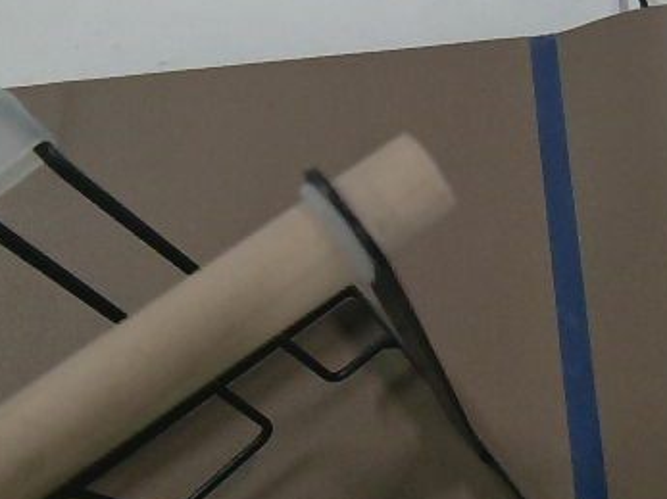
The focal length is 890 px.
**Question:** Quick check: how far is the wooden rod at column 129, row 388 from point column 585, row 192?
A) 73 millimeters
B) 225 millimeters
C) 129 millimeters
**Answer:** B

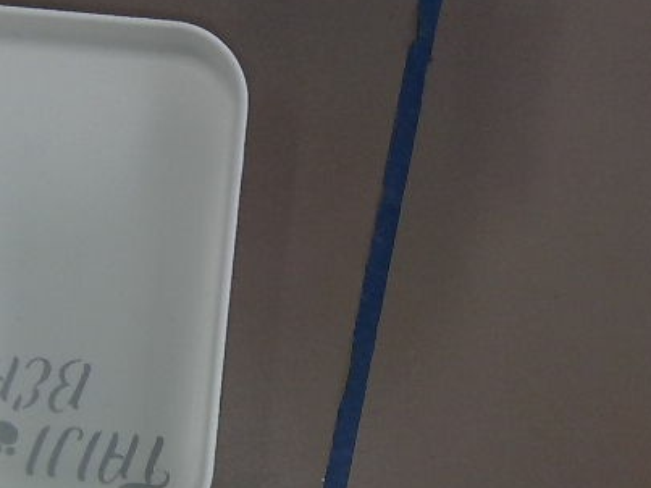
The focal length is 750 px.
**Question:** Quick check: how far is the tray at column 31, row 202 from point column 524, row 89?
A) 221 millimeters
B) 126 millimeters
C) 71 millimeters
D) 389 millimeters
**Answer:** A

